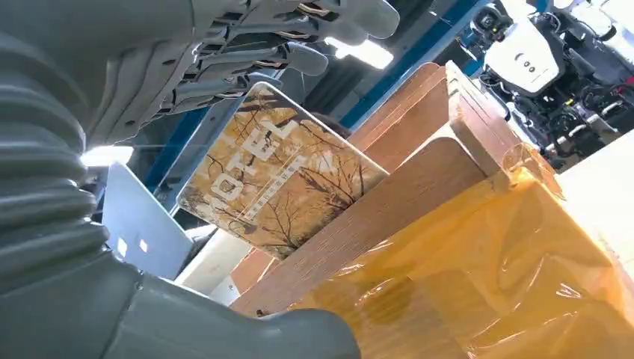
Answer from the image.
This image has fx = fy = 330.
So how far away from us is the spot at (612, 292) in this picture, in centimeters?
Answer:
around 6.1 cm
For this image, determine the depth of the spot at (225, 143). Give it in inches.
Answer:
around 3.4 in
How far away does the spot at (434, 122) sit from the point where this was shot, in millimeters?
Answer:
around 161 mm
